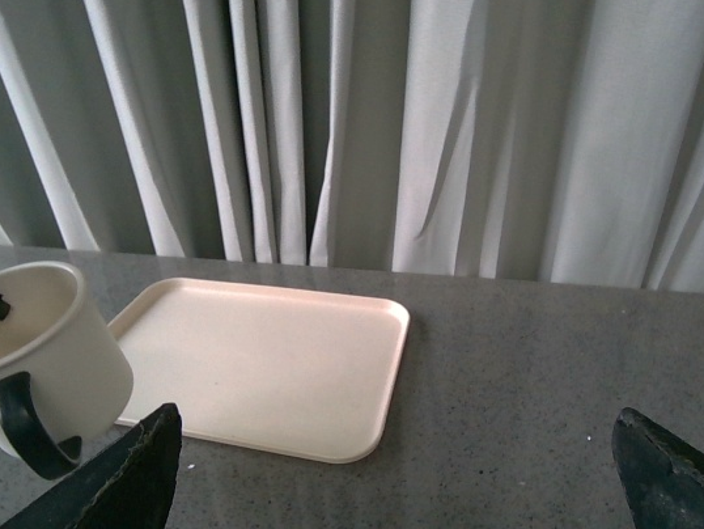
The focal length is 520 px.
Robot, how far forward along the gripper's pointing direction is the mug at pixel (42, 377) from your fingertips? 4.9 in.
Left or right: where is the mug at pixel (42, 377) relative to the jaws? Left.
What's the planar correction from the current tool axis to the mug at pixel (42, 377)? Left by 6.4 in; down by 3.5 in.
